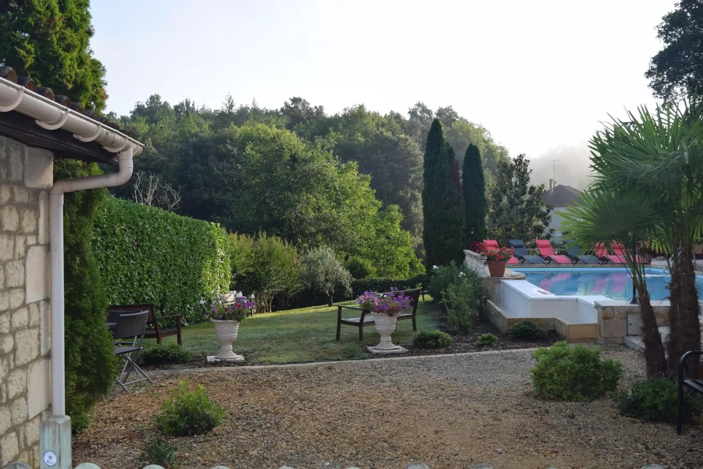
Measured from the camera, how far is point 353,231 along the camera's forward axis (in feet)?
81.5

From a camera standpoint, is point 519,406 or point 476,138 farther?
point 476,138

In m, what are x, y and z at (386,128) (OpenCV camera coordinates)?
(2.41, -7.42, 43.00)

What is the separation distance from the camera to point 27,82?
9.61 ft

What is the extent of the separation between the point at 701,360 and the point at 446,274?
801 cm

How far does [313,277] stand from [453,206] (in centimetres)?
561

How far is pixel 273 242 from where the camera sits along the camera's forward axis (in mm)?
18547

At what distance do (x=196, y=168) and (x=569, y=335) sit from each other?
83.1ft

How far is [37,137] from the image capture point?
3414 mm

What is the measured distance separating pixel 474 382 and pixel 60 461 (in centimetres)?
487

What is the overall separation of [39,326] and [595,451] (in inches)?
147

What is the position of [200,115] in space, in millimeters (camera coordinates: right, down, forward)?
(-11342, -8882, 46156)

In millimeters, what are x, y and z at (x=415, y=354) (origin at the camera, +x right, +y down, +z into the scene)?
(871, 1641, 8430)

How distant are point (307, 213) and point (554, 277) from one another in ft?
31.8

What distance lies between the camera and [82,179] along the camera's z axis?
13.7ft

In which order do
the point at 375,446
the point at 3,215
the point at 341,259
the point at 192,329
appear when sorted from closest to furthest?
the point at 3,215
the point at 375,446
the point at 192,329
the point at 341,259

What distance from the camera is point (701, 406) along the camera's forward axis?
470cm

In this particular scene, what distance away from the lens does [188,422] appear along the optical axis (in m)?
4.71

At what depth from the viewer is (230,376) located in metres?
6.99

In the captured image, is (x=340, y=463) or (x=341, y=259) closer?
(x=340, y=463)

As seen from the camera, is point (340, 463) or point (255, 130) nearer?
point (340, 463)

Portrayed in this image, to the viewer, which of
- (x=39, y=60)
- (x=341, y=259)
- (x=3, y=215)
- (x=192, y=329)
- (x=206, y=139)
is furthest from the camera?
(x=206, y=139)

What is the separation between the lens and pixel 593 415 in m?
5.02
